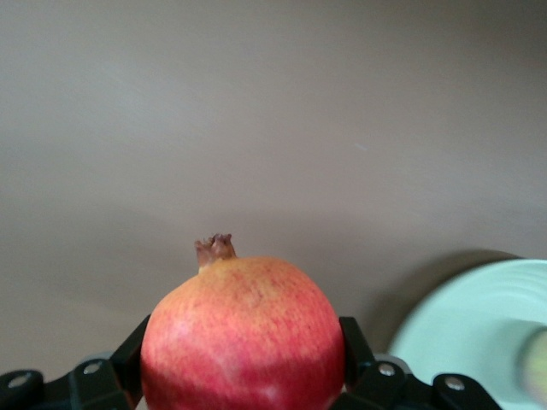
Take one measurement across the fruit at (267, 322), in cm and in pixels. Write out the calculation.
Actual size ≈ 7.2 cm
Opposite edges: (149, 322), (338, 322)
Apparent size = 338 - 149 = 189 px
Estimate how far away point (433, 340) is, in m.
0.284
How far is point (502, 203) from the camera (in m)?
0.285
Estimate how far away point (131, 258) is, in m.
0.273
